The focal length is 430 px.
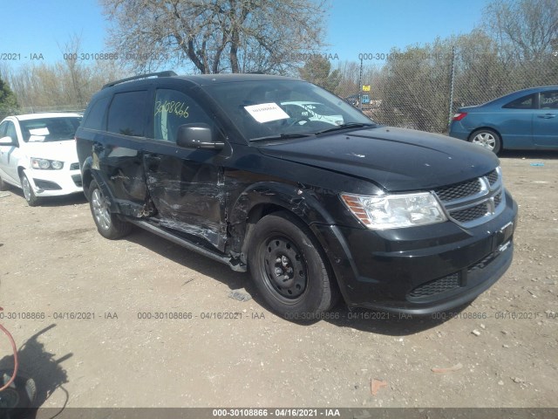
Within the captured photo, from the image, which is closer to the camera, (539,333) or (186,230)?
(539,333)

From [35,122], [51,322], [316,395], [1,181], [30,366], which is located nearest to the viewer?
[316,395]

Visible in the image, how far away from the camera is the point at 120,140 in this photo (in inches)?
187

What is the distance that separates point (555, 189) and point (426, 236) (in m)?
5.00

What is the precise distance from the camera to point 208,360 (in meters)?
2.95

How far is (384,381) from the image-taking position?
2.62 metres

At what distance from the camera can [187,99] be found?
387 cm

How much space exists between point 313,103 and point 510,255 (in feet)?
7.03

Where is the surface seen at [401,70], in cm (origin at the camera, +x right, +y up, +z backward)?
(365, 414, -1292)

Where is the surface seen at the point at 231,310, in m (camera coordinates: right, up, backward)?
(-0.39, -0.83, -3.57)

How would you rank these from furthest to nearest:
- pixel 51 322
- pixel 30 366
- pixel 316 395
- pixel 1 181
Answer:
pixel 1 181
pixel 51 322
pixel 30 366
pixel 316 395

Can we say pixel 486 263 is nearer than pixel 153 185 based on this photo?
Yes

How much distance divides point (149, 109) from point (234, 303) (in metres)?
2.15

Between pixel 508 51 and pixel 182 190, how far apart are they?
483 inches

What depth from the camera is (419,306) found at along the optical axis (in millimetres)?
2682

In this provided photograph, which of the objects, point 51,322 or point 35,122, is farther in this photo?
point 35,122

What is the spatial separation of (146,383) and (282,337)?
37.7 inches

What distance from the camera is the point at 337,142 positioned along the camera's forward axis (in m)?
3.31

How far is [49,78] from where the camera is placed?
27266 millimetres

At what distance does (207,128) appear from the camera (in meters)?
3.40

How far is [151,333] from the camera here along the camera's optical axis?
334cm

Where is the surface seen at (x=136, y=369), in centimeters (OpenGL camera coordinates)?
(-96, -108, -292)

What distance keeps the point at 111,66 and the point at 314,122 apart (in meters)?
19.5
